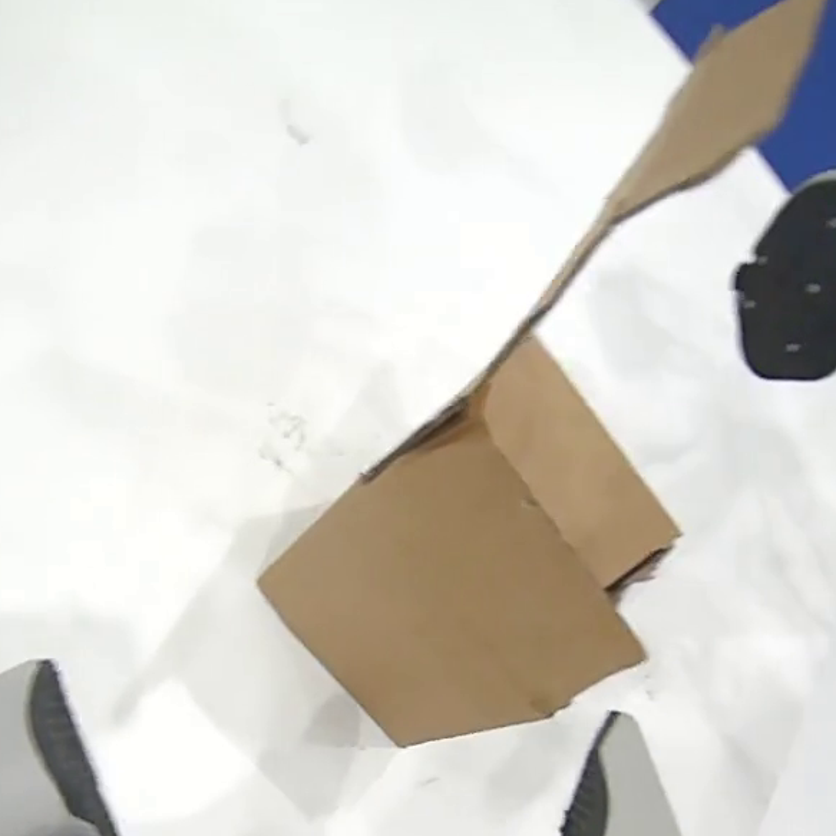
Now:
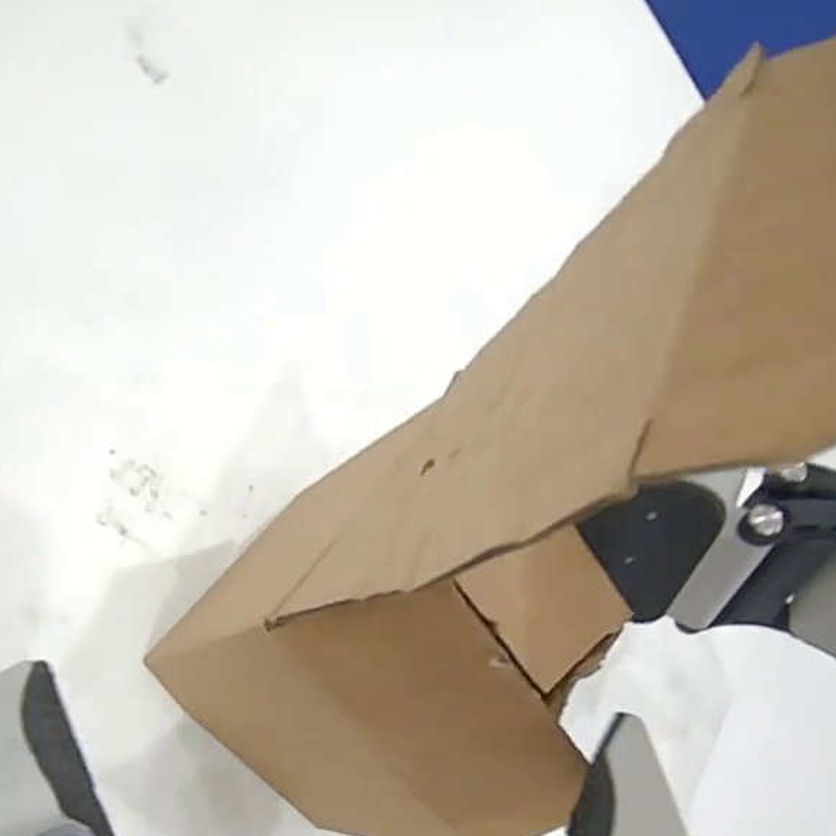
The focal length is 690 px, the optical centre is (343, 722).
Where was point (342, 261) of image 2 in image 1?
[445, 272]
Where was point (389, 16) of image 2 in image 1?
[476, 93]
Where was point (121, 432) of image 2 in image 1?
[278, 390]
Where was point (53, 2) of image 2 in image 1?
[227, 90]
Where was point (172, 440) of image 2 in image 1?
[316, 398]
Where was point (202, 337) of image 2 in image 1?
[338, 324]
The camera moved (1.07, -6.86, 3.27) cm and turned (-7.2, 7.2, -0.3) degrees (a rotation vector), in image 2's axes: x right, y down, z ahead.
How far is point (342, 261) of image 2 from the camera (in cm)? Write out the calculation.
Same point in image 1: (445, 272)
Lens distortion: too large to triangulate
Estimated depth: about 23.5 cm
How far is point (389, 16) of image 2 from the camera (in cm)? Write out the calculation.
Same point in image 1: (476, 93)
Lens distortion: too large to triangulate
Estimated depth: about 24.8 cm
